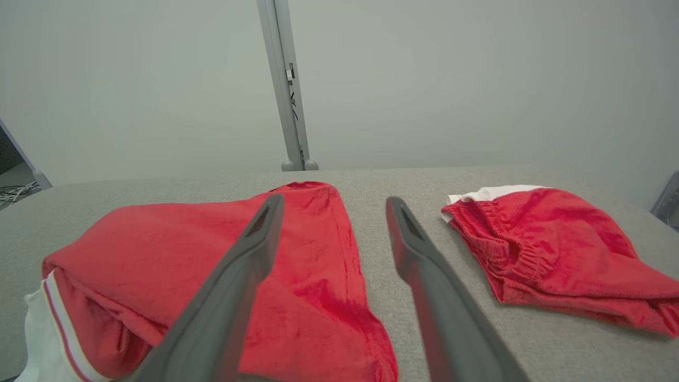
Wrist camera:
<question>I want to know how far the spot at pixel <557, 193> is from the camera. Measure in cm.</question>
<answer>28 cm</answer>
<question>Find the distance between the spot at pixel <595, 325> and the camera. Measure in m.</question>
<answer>0.20 m</answer>
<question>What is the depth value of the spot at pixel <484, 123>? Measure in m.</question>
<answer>0.65 m</answer>
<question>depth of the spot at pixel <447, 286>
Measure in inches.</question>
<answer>3 in</answer>
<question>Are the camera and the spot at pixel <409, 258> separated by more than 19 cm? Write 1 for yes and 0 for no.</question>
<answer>0</answer>
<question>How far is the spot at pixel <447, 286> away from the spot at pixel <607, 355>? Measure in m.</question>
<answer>0.22 m</answer>
